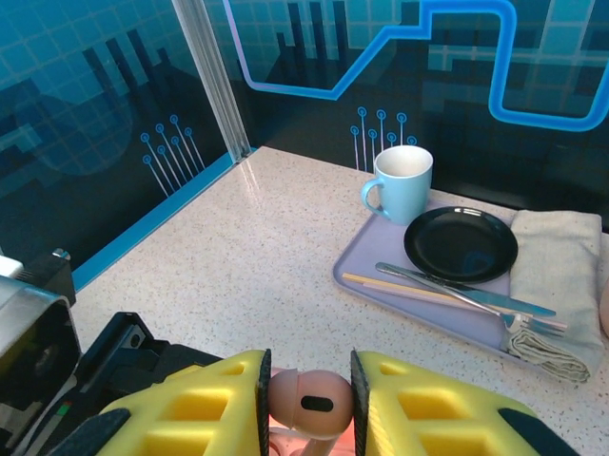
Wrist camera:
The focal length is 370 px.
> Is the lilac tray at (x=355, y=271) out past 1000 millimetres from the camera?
no
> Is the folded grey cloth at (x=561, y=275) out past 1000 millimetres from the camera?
no
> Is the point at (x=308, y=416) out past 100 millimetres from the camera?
no
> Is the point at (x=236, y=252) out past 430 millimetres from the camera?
yes
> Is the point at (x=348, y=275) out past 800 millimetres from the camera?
no
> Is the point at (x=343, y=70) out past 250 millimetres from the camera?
yes
